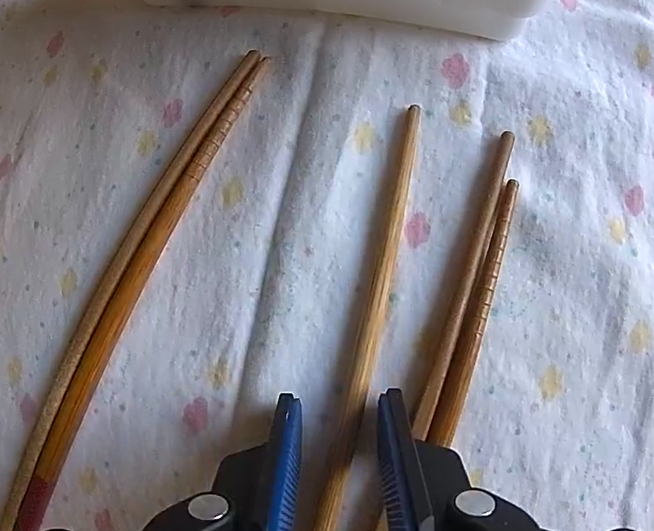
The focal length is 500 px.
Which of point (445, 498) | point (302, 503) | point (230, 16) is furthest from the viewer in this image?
point (230, 16)

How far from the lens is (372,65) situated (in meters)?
0.140

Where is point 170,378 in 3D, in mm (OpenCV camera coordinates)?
(-44, 31, 133)

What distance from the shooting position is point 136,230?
13.7 cm

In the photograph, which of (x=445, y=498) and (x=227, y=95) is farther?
(x=227, y=95)

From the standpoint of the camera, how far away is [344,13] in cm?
14.3

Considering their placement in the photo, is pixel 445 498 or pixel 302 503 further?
pixel 302 503

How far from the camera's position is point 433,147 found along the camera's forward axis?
137 millimetres

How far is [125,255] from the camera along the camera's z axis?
0.136 m

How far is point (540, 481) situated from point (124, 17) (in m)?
0.200

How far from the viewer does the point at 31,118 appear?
152 mm

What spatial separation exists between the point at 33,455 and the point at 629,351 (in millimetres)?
182

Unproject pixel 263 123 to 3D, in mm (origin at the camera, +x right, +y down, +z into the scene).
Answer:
(-18, -41, 142)

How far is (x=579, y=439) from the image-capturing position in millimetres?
121

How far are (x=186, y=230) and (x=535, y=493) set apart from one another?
123 millimetres

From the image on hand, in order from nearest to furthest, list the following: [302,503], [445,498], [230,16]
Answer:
[445,498]
[302,503]
[230,16]

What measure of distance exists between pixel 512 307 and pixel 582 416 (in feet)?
0.122

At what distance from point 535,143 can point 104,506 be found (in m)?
0.168

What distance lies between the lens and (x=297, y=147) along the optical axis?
140 millimetres

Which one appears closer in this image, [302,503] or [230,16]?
[302,503]

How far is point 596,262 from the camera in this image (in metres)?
0.127

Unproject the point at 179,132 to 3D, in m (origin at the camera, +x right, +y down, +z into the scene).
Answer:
(-0.045, -0.041, 0.145)

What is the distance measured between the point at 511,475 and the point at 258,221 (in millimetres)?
98
